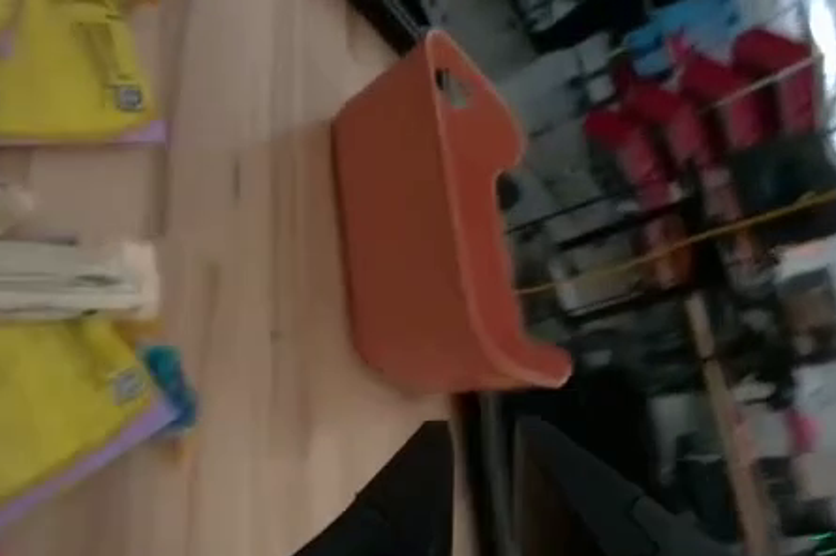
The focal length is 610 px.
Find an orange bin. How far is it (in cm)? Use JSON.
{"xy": [434, 216], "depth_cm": 30.8}
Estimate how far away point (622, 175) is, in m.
3.82
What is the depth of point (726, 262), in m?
2.93
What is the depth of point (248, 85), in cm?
31.8
